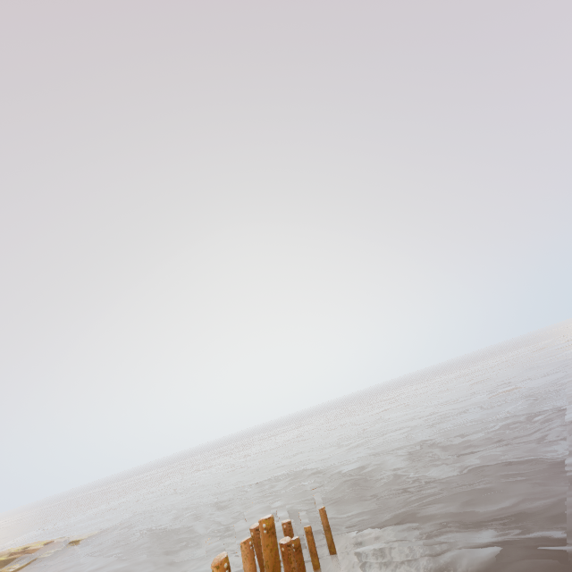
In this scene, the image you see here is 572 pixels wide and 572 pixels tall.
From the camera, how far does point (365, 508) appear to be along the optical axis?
1213 centimetres

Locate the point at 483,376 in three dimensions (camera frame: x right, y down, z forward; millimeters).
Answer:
(34109, 15701, 49500)

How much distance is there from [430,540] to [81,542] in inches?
979

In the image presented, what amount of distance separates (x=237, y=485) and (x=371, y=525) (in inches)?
815

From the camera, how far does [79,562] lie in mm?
18594

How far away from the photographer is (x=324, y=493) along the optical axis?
15.8 m

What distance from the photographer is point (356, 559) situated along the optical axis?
341 inches

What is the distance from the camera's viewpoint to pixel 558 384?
76.0 ft

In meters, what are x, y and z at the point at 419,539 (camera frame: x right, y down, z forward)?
(4.02, 7.62, 8.60)

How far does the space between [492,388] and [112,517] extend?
4717 centimetres

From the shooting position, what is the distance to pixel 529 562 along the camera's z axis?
6344 mm

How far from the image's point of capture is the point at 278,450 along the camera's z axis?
43.3 m

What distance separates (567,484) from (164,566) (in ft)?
54.1

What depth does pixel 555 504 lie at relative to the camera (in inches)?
317

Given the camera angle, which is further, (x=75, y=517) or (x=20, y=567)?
(x=75, y=517)

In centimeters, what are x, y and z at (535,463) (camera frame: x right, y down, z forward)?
(954, 677, 1092)

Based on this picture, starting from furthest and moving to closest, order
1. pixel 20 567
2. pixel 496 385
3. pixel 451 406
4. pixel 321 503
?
pixel 496 385 → pixel 451 406 → pixel 20 567 → pixel 321 503

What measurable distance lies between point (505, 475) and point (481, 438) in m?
6.29

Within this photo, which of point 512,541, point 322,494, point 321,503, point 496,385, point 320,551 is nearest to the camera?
point 512,541

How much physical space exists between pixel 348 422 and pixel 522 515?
1812 inches

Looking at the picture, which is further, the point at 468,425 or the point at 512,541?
the point at 468,425

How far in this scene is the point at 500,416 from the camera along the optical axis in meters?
19.3

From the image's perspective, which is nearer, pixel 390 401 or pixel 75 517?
pixel 75 517
